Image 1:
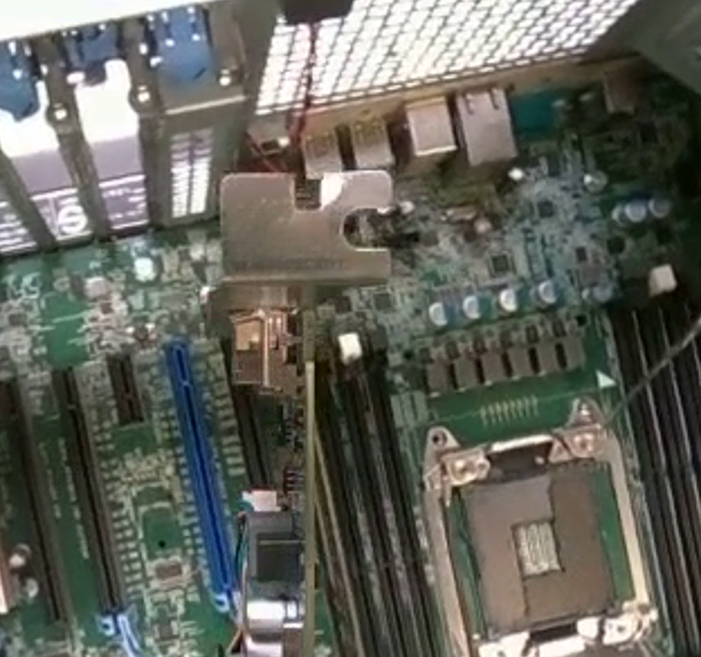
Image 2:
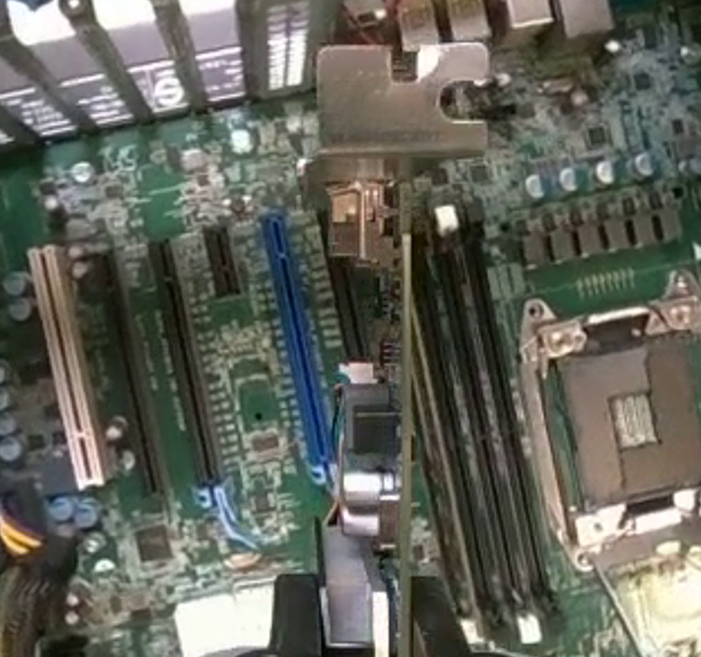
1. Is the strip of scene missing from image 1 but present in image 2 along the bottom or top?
bottom
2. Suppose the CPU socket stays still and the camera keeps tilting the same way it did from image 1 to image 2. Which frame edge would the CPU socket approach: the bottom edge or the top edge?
the top edge
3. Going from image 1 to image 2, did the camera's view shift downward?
yes
